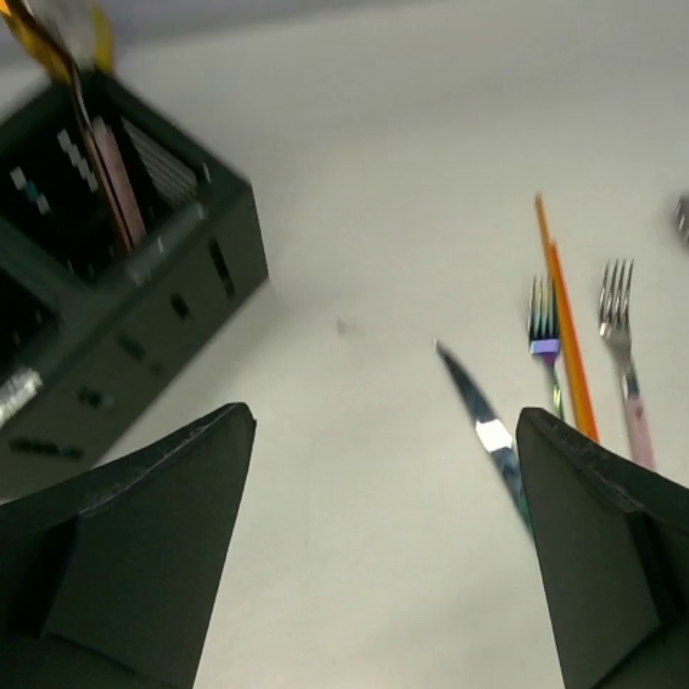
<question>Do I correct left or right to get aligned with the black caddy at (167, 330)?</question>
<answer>left</answer>
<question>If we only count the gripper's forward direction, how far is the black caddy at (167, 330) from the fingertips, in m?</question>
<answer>0.114 m</answer>
